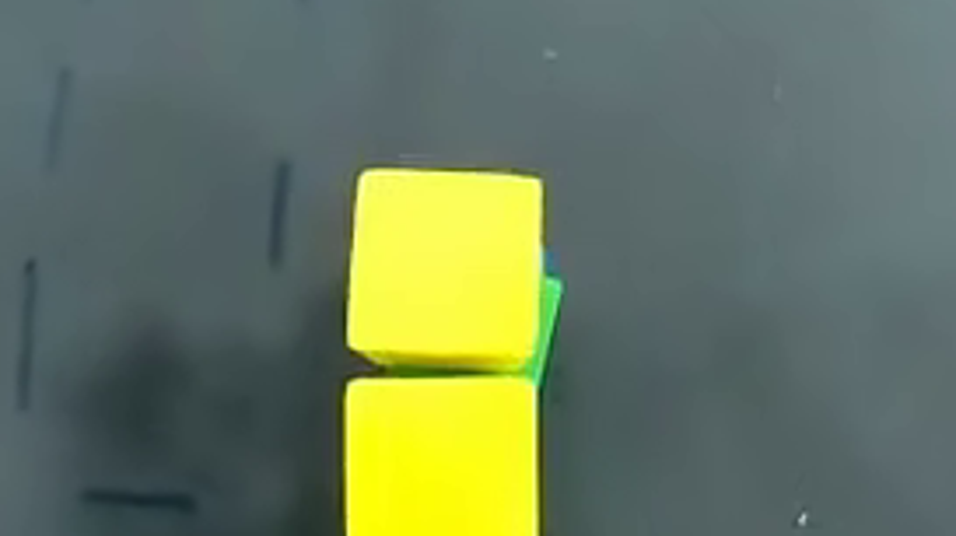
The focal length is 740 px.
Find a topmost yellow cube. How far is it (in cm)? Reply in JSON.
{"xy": [442, 282], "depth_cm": 11.9}
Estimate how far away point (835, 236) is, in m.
0.22
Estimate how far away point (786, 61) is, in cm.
22.2
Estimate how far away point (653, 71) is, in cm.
21.9
